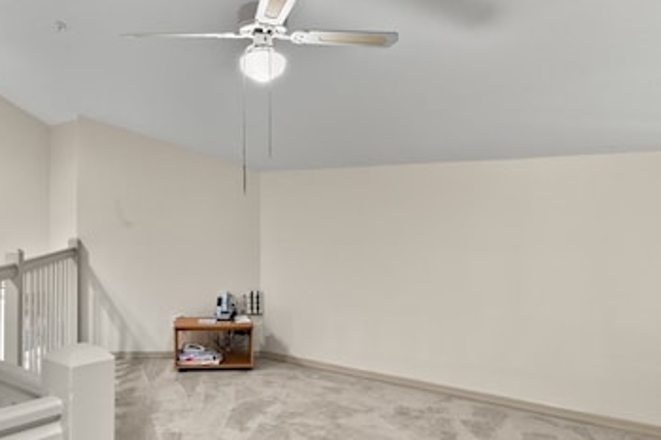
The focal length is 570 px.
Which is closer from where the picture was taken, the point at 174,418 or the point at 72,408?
the point at 72,408

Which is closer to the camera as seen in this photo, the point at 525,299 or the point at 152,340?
the point at 525,299

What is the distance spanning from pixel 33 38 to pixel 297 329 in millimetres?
3326

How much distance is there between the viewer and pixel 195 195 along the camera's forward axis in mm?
5403

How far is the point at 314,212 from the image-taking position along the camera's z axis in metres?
5.22

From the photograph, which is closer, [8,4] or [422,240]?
[8,4]

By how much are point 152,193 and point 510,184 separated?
318cm

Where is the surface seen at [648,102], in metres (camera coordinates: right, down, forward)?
(1.66, -0.63, 3.29)

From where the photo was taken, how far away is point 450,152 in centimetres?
437

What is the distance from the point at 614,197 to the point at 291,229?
2.59 meters

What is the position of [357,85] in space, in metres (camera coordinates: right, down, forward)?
(0.15, -0.84, 3.59)

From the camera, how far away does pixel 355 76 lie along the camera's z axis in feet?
11.4

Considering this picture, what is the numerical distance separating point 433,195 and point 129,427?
284cm

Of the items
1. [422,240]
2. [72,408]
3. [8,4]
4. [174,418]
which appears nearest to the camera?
[72,408]

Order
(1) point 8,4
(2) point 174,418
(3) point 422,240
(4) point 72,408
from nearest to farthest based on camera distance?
(4) point 72,408 < (1) point 8,4 < (2) point 174,418 < (3) point 422,240

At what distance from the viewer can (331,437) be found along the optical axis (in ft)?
11.8

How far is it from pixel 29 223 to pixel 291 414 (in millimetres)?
3385

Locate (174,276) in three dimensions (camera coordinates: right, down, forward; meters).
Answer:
(-1.53, 0.55, 5.35)

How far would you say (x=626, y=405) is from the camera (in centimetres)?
402

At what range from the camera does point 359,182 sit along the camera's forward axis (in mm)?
5000

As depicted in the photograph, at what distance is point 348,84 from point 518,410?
2.61m

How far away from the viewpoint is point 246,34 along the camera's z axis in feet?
7.37

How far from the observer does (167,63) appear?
3.68 m
